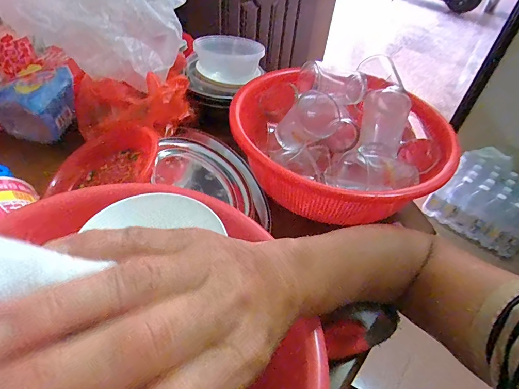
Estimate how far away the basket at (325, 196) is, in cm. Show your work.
Opposite edges: (229, 117), (456, 170)
Actual size ≈ 31.4 cm
Size in the image = sqrt((456 - 229)^2 + (170 - 117)^2) = 233 px
Focal length ≈ 340 px
Depth = focal length * actual size / size in the image = 340 * 31.4 / 233 = 45.8 cm
